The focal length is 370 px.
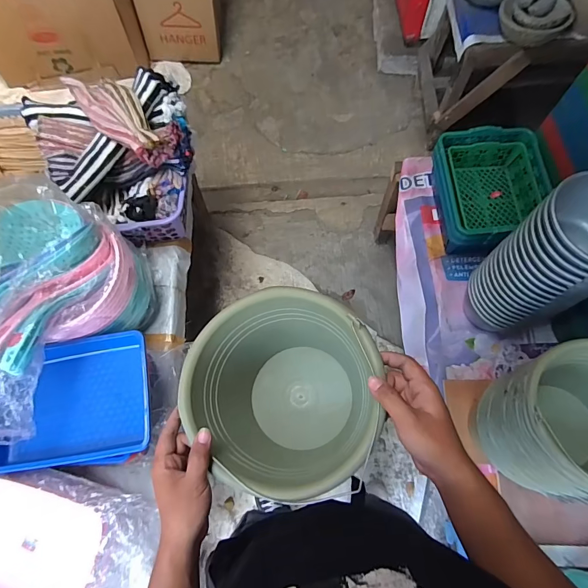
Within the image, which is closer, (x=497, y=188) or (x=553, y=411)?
(x=553, y=411)

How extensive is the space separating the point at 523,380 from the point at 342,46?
193.7 cm

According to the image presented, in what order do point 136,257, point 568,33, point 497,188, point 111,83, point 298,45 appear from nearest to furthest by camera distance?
point 136,257
point 111,83
point 497,188
point 568,33
point 298,45

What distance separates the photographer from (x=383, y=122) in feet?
6.046

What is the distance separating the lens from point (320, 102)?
1.881m

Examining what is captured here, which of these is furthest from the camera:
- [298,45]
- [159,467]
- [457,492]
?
[298,45]

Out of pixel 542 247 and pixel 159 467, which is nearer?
pixel 159 467

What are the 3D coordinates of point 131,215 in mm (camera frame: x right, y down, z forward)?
(-428, -199, 1000)

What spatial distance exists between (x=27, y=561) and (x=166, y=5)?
200.9 centimetres

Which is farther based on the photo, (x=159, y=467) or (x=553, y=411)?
(x=553, y=411)

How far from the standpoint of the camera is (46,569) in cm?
65.5

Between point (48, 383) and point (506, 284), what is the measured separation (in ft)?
3.476

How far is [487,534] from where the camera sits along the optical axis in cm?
34.6

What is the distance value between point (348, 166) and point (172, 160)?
101.7 cm

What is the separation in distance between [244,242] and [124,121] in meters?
0.727

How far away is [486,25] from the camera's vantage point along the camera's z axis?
1.497 meters

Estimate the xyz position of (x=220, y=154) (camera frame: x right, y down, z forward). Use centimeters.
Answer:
(-33.3, -62.2, 176.2)

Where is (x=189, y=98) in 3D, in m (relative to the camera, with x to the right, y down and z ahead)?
(-0.494, -0.907, 1.849)

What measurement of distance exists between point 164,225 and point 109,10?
116.1cm

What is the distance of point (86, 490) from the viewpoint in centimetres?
71.9

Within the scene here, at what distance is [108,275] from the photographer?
812 mm

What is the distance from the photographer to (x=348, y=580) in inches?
13.17

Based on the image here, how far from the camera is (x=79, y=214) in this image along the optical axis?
2.642 feet
